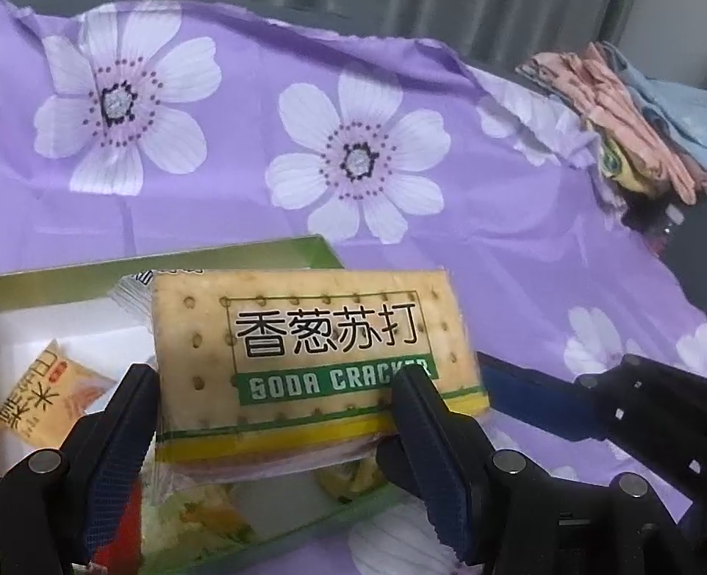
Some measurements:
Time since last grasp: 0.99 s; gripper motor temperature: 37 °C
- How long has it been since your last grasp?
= 0.99 s
- Tell me which of the spot at pixel (40, 212) and the spot at pixel (403, 390) is more distant from the lens.
= spot at pixel (40, 212)
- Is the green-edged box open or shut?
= Open
- How much farther into the scene does the orange snack packet at (48, 403) lie than the soda cracker pack at (320, 355) (millimeters)?
= 92
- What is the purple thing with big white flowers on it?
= It is a piece of fabric spread out like a sheet or cover.
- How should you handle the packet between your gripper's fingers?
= Hold it gently, since squeezing too hard could crush the crackers inside.
